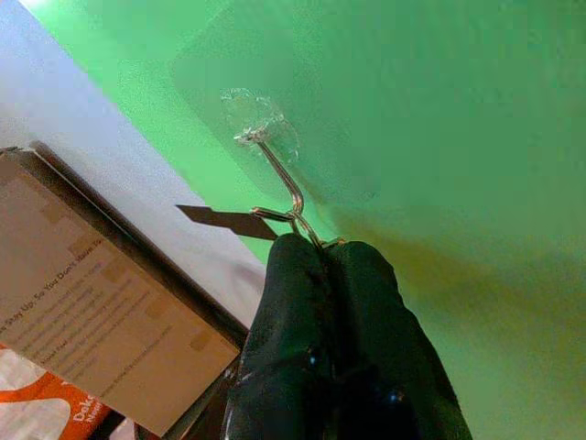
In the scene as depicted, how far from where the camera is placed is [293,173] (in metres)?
0.105

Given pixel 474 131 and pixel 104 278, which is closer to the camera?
pixel 474 131

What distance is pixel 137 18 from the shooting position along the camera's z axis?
9.8 centimetres

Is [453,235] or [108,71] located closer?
[453,235]

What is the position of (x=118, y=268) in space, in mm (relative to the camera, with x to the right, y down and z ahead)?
(-222, 65, 471)

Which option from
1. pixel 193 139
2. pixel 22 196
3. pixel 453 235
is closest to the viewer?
pixel 453 235

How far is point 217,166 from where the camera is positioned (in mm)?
142

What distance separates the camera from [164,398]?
523 mm

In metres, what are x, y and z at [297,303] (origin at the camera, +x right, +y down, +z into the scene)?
(0.001, 0.015, 0.066)

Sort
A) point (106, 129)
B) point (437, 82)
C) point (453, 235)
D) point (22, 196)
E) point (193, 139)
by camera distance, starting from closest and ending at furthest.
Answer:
point (437, 82) < point (453, 235) < point (193, 139) < point (106, 129) < point (22, 196)

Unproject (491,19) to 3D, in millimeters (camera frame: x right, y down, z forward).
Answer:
(27, -27, 50)

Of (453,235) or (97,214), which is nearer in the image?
(453,235)

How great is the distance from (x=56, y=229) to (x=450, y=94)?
19.23 inches

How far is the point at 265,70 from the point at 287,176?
32mm

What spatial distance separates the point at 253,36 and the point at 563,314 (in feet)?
0.294

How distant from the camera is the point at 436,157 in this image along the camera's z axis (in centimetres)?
7.1

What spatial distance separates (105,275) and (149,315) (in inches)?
3.11

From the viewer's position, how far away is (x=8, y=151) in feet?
1.375

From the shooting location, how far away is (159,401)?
521 mm

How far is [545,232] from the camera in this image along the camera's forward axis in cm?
6.8

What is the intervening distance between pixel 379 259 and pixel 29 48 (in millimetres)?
207

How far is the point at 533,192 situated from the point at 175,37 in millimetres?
88

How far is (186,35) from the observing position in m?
0.090
